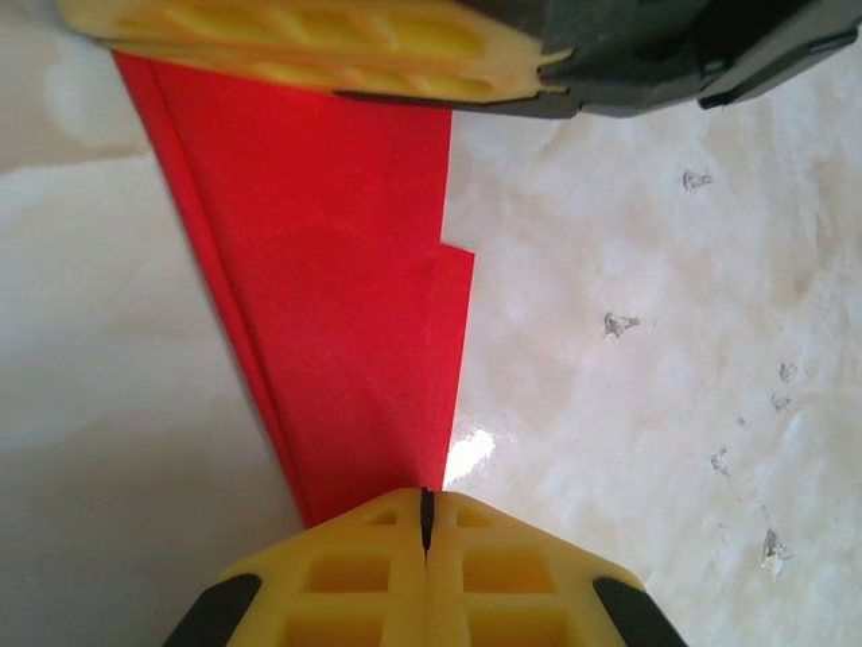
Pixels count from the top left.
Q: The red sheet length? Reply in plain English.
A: Approximately 7.3 centimetres.
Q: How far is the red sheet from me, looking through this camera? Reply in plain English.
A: I'd estimate 8.8 centimetres.
